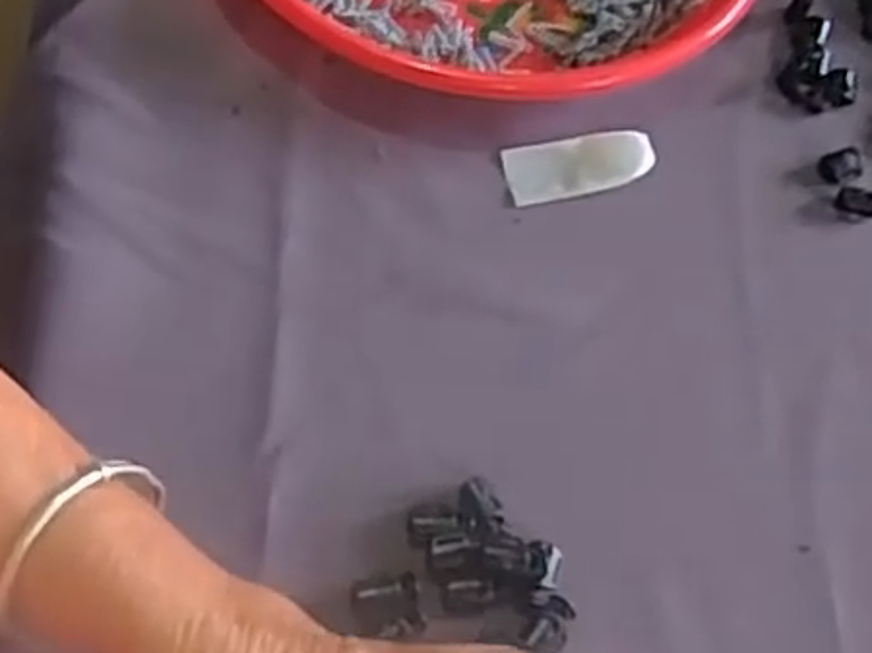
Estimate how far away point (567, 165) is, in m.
0.458
